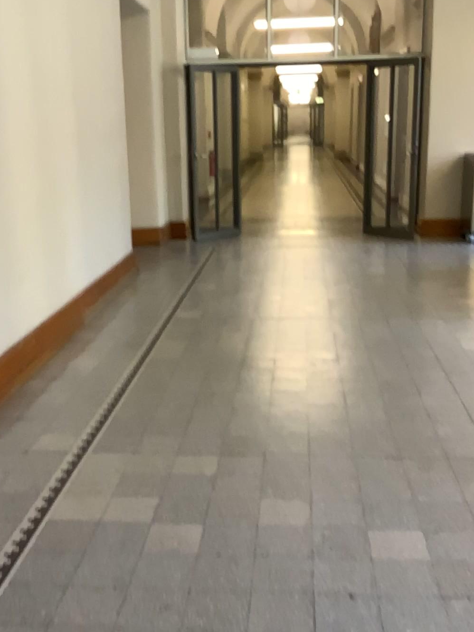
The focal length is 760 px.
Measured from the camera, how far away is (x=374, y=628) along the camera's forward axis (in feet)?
7.58

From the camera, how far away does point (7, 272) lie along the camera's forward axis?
4.38m

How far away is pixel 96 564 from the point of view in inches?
105

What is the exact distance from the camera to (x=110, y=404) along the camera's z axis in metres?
4.15

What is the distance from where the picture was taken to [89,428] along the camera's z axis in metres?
3.82

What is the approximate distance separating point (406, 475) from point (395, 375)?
128 cm

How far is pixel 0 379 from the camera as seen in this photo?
14.1ft

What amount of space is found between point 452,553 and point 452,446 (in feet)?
2.96

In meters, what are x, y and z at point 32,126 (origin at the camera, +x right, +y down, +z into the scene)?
(-1.28, -1.18, 4.71)

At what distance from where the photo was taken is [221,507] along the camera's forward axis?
303 centimetres

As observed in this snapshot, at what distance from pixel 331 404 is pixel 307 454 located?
639 mm

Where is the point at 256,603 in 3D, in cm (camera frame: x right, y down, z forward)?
(6, 90, 244)

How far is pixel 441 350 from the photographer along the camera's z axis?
16.0 ft

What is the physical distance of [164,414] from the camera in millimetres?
3993

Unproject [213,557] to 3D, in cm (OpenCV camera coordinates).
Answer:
(-8, 84, 269)
